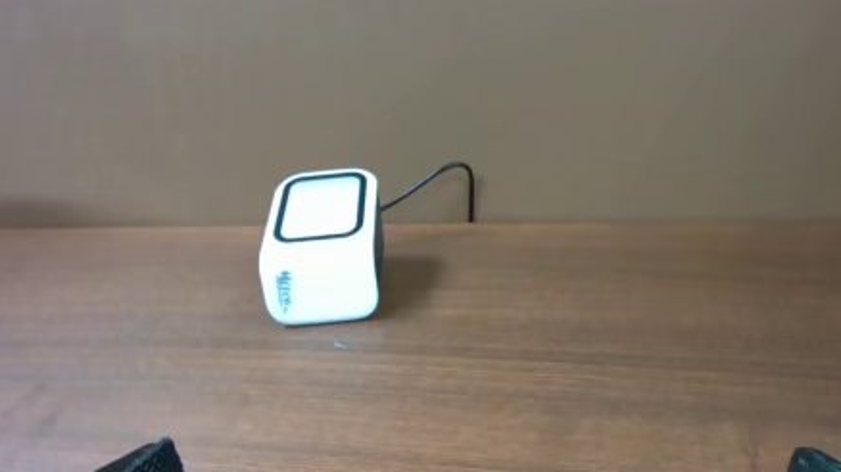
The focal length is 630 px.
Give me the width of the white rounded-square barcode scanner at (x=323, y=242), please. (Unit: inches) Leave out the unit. 3.7
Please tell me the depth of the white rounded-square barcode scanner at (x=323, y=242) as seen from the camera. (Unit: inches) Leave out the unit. 19.1
